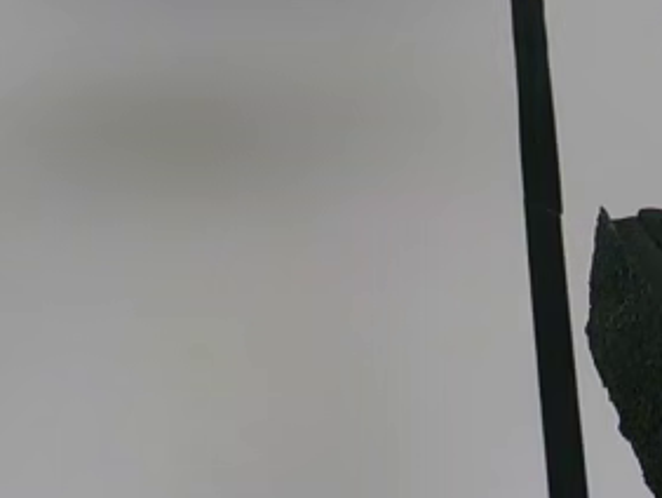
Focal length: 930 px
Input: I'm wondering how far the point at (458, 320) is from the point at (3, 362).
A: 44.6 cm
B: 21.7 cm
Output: B
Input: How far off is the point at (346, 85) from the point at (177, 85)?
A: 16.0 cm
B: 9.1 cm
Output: B
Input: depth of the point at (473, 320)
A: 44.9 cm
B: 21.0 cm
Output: A
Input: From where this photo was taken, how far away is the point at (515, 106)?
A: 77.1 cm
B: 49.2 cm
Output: B
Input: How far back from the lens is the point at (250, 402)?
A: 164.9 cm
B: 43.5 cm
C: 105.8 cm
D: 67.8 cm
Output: B
